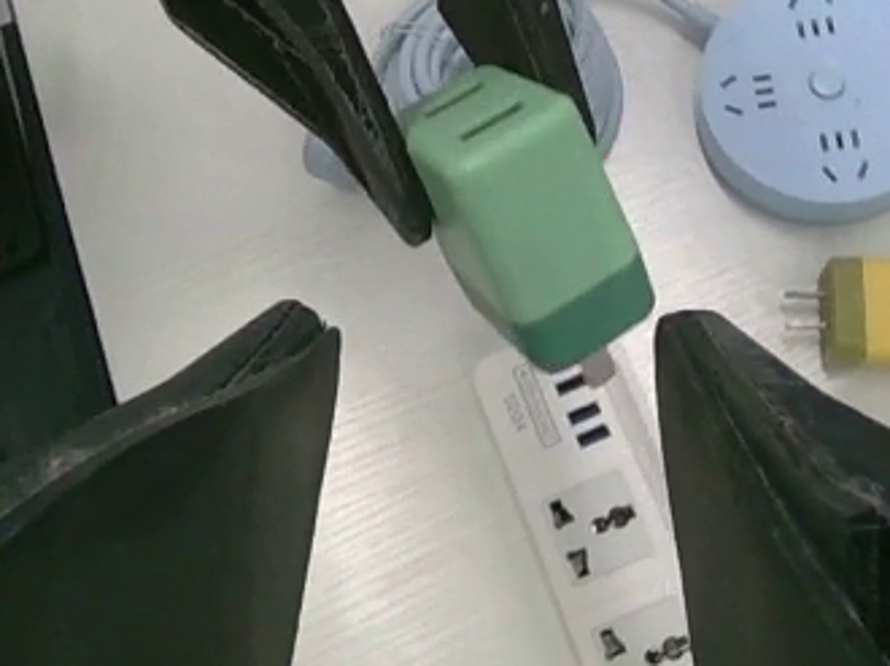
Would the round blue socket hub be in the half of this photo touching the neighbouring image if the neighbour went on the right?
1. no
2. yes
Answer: 2
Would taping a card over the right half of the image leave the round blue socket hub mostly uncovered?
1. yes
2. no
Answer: 2
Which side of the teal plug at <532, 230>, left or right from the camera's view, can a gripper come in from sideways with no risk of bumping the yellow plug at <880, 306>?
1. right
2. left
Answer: 2
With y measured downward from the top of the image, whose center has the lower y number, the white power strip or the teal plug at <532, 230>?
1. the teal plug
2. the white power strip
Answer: 1
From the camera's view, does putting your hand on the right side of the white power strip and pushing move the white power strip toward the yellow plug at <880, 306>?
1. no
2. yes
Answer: 1
